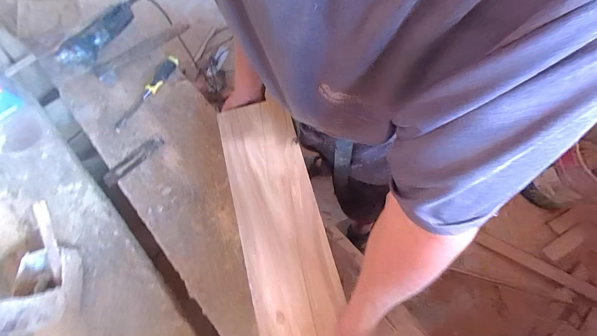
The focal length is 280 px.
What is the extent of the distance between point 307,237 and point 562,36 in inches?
17.38

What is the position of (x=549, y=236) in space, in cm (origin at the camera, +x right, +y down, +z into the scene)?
(112.5, 30.7, 130.1)

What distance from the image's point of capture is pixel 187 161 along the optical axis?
2.381ft

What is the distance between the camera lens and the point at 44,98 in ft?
2.599

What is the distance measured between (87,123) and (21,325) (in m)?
0.484

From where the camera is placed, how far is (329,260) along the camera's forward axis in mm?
495

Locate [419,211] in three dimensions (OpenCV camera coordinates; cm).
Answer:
(10.1, 3.7, 24.1)

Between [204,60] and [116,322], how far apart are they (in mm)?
1423

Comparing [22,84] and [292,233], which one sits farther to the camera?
[22,84]

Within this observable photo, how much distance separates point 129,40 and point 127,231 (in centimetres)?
56.2

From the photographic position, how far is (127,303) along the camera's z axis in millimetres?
617

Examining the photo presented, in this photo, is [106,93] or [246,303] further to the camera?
[106,93]

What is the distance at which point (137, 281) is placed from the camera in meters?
0.633

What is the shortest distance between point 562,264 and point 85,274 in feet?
5.689

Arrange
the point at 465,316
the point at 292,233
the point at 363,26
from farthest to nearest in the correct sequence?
the point at 465,316 > the point at 292,233 > the point at 363,26

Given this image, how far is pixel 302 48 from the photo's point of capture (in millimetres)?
233

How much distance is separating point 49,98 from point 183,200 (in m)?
0.521

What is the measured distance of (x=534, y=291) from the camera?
1.226 meters

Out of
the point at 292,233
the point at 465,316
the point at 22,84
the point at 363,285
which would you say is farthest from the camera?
the point at 465,316

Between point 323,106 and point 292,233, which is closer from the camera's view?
point 323,106

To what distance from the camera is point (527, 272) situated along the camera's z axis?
1258 mm

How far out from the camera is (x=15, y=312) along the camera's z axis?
1.521ft

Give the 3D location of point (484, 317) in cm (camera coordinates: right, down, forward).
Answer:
(76.8, 61.7, 120.1)
